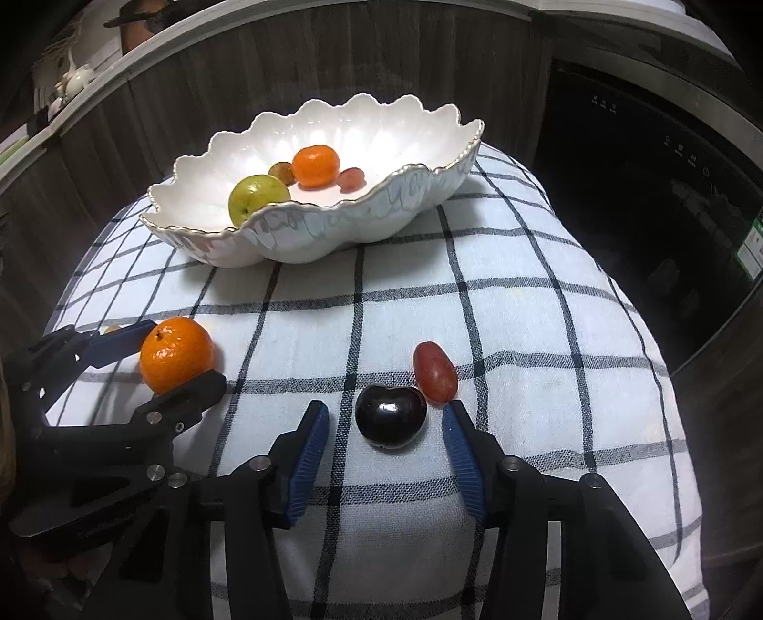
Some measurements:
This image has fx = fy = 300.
Query: Pushing it toward the image centre, which direction does the cloth at pixel (562, 373) go: right or left?
Result: left
Query: If the cloth at pixel (562, 373) swapped spots with whatever lies at the centre of the frame, would the centre item head left or right?
Result: right
